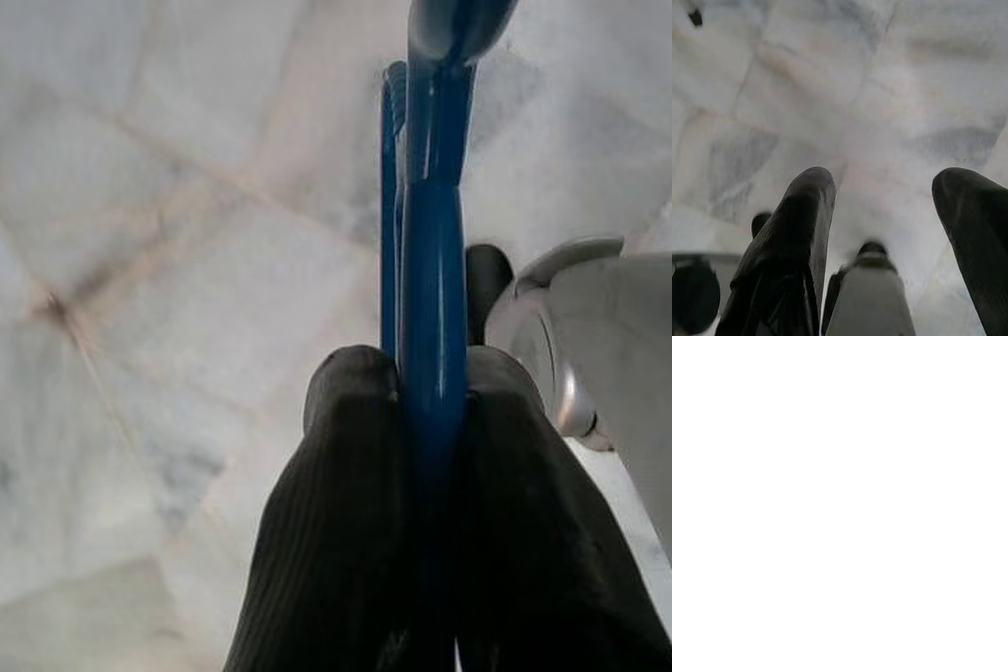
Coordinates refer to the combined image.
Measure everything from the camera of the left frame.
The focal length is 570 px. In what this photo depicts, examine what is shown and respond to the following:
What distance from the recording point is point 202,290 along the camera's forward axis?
65.3 centimetres

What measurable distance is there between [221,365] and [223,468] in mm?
123

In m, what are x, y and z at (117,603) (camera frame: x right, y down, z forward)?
(-0.269, 0.329, 0.716)

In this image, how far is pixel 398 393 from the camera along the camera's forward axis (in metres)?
0.075

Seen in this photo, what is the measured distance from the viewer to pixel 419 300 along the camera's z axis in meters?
0.077

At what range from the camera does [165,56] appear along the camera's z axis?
631 millimetres

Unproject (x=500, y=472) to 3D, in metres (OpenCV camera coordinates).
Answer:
(0.018, 0.015, 0.062)

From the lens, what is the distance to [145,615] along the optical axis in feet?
2.341

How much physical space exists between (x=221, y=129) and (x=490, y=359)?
61.0 centimetres

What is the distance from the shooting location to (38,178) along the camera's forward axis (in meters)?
0.663

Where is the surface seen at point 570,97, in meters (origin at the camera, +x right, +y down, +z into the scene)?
(0.251, -0.256, 0.585)

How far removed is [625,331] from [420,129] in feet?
0.511

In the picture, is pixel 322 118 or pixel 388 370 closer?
pixel 388 370

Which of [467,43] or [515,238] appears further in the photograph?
[515,238]

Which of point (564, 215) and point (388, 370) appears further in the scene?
point (564, 215)

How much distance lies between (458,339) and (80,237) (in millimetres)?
673

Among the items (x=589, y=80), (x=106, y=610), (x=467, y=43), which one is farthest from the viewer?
(x=106, y=610)

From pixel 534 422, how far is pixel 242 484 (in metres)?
0.642

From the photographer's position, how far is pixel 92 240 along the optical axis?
2.176 feet

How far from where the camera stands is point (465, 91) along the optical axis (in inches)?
3.06

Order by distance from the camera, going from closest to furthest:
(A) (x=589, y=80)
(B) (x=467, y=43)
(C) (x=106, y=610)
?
(B) (x=467, y=43) < (A) (x=589, y=80) < (C) (x=106, y=610)

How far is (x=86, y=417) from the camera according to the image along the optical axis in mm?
688

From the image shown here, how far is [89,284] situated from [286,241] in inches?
9.26
